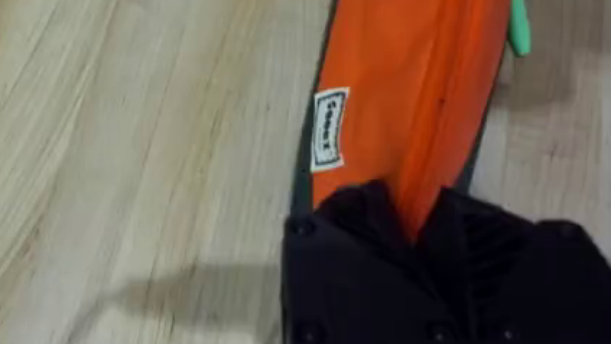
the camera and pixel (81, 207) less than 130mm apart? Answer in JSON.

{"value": false}

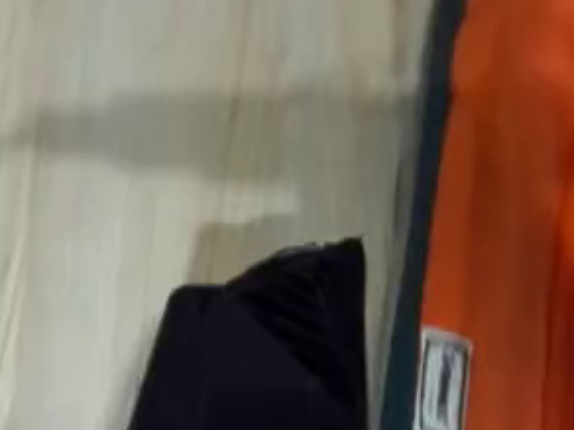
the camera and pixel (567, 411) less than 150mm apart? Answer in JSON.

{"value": false}

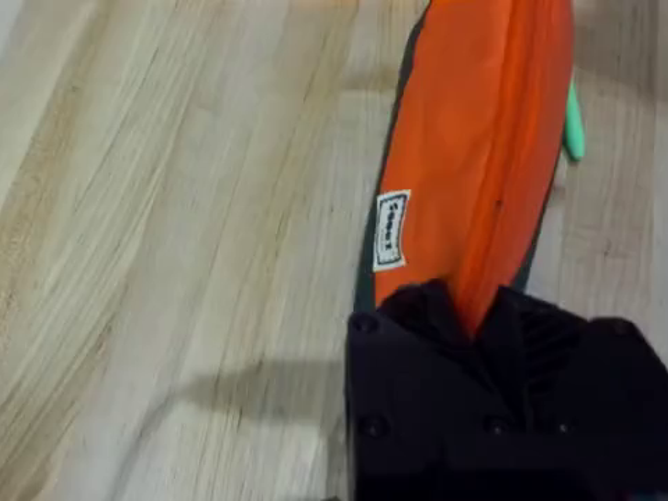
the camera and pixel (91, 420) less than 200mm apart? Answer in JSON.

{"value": false}

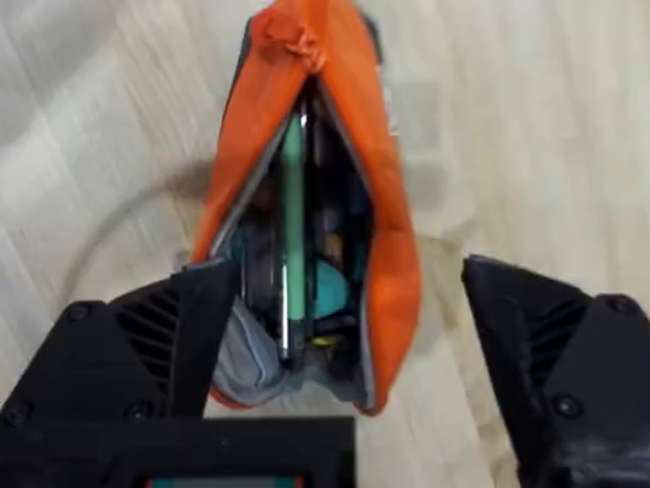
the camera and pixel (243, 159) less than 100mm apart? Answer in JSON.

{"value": false}

